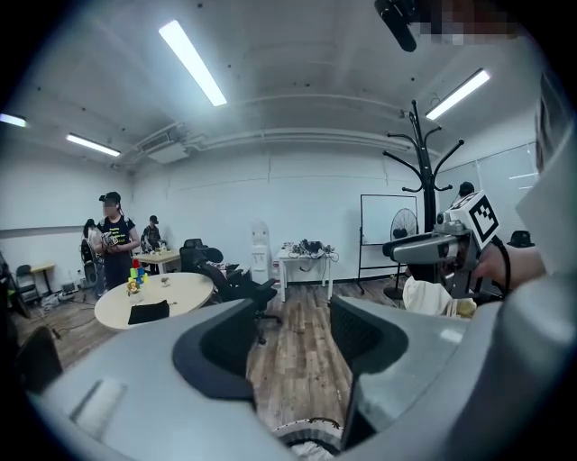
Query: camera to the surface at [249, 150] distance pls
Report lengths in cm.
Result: 245.2 centimetres, roughly.
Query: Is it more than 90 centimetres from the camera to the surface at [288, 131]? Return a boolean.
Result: True
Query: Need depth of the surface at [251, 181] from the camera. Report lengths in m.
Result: Close to 2.483 metres.
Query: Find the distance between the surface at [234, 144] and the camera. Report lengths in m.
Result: I'd say 2.080 metres.
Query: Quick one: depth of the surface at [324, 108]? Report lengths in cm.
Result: 187.7 centimetres, roughly.
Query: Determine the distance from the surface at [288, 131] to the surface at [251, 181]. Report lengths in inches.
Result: It's about 45.2 inches.
